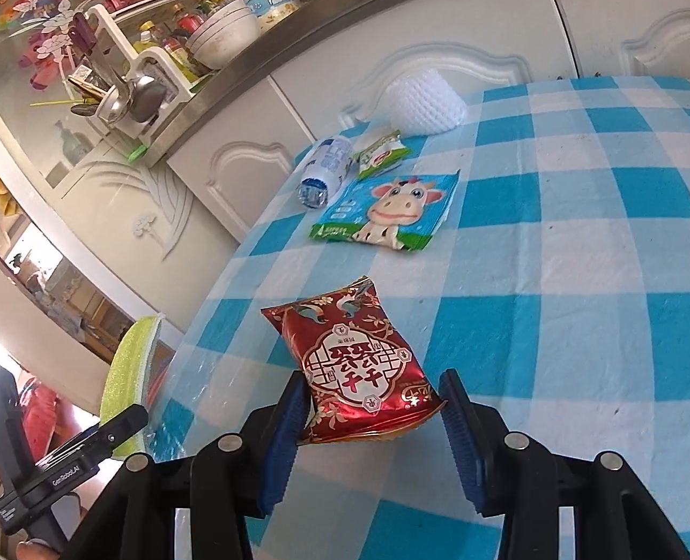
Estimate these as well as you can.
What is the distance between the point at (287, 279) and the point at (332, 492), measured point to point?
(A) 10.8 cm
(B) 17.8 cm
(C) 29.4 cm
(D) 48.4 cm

B

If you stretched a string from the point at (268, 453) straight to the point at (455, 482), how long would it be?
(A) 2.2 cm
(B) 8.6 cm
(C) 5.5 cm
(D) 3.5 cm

B

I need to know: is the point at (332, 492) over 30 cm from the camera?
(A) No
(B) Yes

A

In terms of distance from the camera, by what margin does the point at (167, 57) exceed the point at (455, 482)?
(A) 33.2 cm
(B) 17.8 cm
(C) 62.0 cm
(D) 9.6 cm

A

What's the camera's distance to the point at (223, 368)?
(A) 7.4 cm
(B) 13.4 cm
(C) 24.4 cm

C

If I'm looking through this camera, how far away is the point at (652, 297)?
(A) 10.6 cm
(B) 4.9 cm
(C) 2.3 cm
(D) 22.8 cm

A

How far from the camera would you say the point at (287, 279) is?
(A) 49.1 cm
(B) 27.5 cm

B

